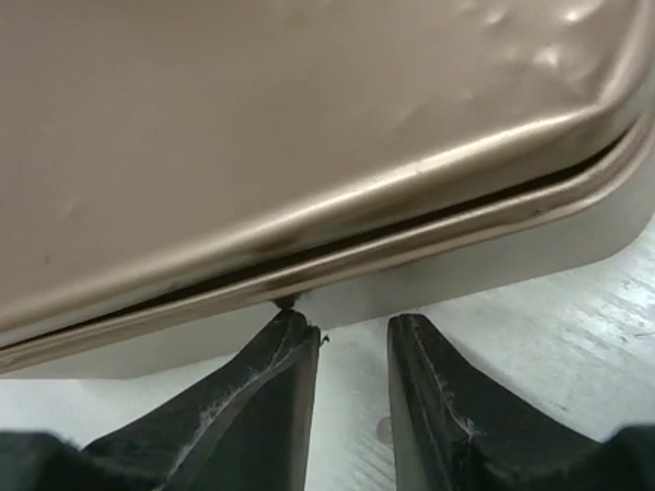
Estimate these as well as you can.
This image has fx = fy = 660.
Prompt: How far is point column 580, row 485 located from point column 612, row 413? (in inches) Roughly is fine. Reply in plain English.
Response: The distance separating point column 580, row 485 and point column 612, row 413 is roughly 5 inches.

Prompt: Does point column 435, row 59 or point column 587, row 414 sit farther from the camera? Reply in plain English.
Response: Given point column 435, row 59 and point column 587, row 414, the farther one from the lens is point column 587, row 414.

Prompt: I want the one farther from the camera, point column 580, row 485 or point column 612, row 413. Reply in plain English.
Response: Depth comparison of point column 580, row 485 and point column 612, row 413: the farther is point column 612, row 413.

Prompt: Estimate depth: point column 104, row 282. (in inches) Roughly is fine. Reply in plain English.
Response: Point column 104, row 282 is at a depth of 5 inches.

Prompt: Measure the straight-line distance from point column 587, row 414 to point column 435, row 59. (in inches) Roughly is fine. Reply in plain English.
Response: The direct distance between point column 587, row 414 and point column 435, row 59 works out to 4 inches.

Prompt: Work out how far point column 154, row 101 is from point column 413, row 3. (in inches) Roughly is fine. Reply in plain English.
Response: Taking depth into account, point column 154, row 101 and point column 413, row 3 are 2 inches apart.

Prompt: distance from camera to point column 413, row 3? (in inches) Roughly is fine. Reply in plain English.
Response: The z-distance from the camera to point column 413, row 3 is 4 inches.

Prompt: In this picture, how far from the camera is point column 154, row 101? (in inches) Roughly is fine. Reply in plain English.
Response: Looking through the camera, point column 154, row 101 is about 5 inches away.

